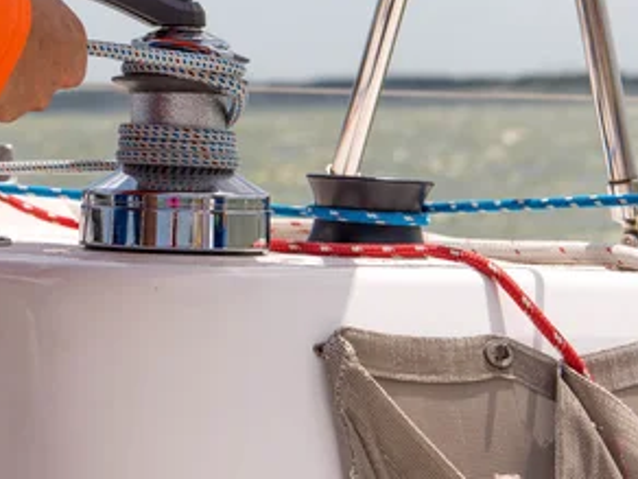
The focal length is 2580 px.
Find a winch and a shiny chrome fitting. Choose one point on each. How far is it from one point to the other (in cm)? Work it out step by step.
Winch: at (162, 117), depth ≈ 218.9 cm
Shiny chrome fitting: at (178, 215), depth ≈ 217.0 cm
Difference across the image ≈ 8.3 cm
Depth difference = 218.9 − 217.0 = 1.9 cm
Total distance = √(difference across the image² + depth difference²) = √(8.3² + 1.9²) = 8.5 cm
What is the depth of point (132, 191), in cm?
219.6
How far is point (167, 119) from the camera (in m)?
2.188
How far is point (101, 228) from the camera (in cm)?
221.1
